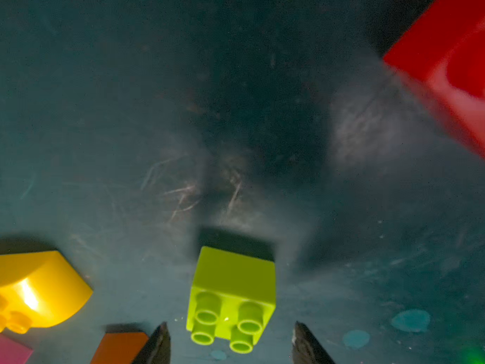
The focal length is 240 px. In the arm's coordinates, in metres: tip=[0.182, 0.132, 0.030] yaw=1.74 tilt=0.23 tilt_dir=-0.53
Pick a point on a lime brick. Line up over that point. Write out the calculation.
Lime brick: pixel (232, 290)
Where the gripper would land: (226, 338)
Error right in the picture ~ 0.002 m
Error up in the picture ~ 0.024 m
Picture right, in the arm's axes = (cos(yaw), sin(yaw)) = (cos(1.74), sin(1.74)) = (-0.168, 0.986)
Picture up, in the arm's axes = (-sin(yaw), cos(yaw)) = (-0.986, -0.168)
Move = error right * picture right + error up * picture up = 0.002 * (-0.168, 0.986) + 0.024 * (-0.986, -0.168) = (-0.024, -0.002) m
Target = tip + move = (0.182, 0.132) + (-0.024, -0.002) = (0.158, 0.130) m
Distance to move = sqrt((-0.024)**2 + (-0.002)**2) = 0.024 m
Lined up already (within 0.02 m)? 0.024 >= 0.02, so no
